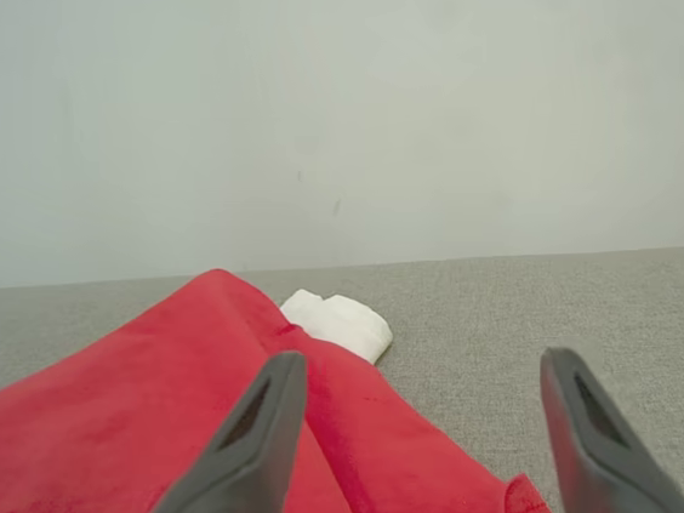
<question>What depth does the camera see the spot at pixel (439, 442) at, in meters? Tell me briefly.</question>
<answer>The spot at pixel (439, 442) has a depth from the camera of 0.229 meters.</answer>
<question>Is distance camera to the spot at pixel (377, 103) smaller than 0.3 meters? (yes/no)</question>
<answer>No</answer>
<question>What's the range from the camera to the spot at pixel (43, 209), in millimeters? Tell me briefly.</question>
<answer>From where the picture was taken, the spot at pixel (43, 209) is about 766 millimeters away.</answer>
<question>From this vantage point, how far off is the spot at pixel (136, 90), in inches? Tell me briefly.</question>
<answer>Along the camera's viewing axis, the spot at pixel (136, 90) is 27.3 inches out.</answer>
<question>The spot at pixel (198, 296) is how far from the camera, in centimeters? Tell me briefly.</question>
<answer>From where the picture was taken, the spot at pixel (198, 296) is about 35.8 centimeters away.</answer>
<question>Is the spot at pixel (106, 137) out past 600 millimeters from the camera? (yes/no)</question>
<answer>Yes</answer>
